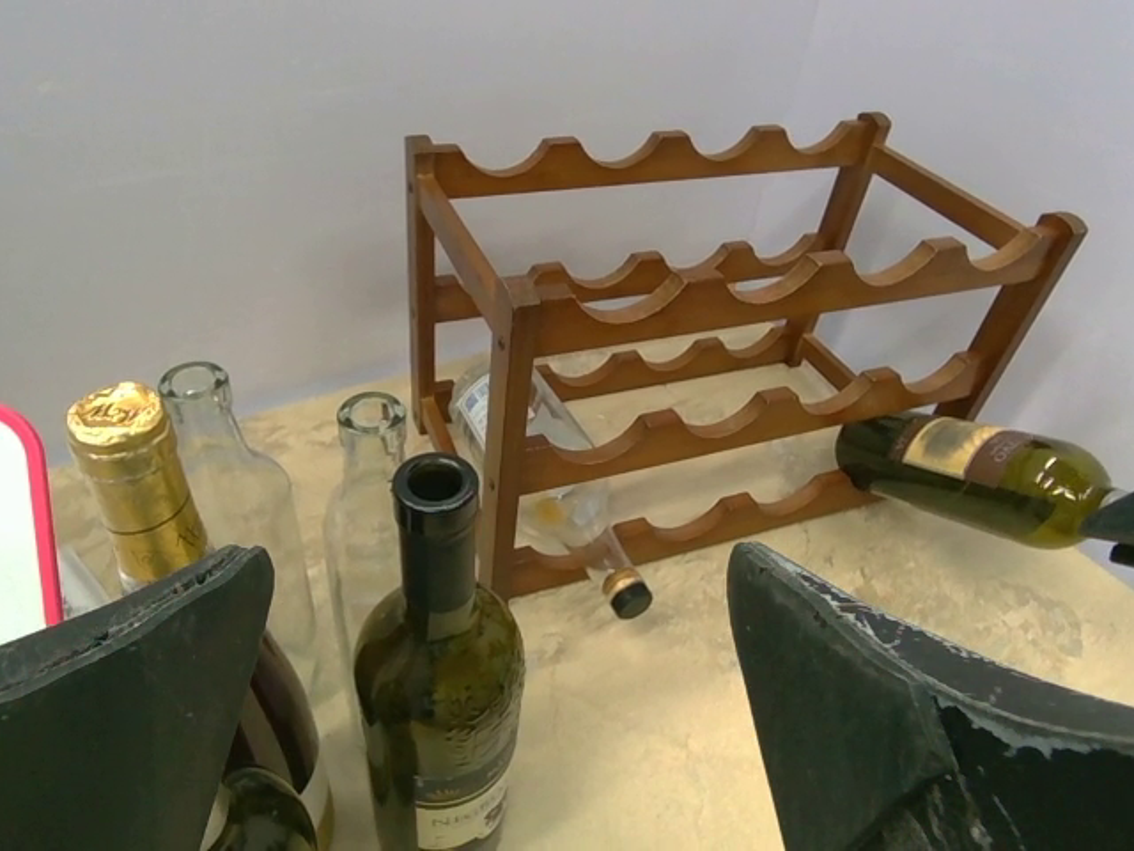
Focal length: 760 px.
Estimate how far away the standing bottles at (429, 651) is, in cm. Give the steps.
Real size ≈ 7.0 cm
Edges: (355, 651), (521, 651)
Apparent size = 521 - 355 = 166 px
Distance = focal length * real size / apparent size = 760 * 7.0 / 166 = 32.0 cm
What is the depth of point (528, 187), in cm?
59.0
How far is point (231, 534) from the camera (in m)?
0.38
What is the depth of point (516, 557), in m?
0.55
